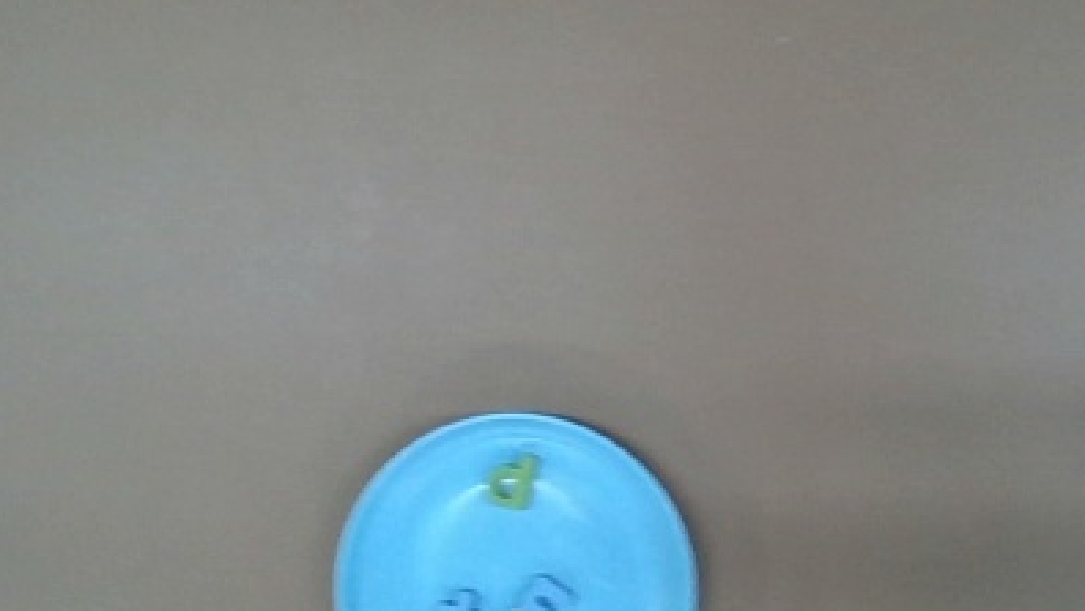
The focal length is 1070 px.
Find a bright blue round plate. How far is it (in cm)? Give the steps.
Pixel: (519, 568)
Edges: (335, 590), (697, 590)
Size in the image = 697 − 335 = 362 px
Physical size ≈ 20.2 cm
Depth = focal length × physical size ÷ size in the image = 1070 × 20.2 ÷ 362 = 59.7 cm
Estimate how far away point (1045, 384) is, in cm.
60.7
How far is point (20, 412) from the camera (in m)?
0.623
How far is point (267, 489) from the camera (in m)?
0.619
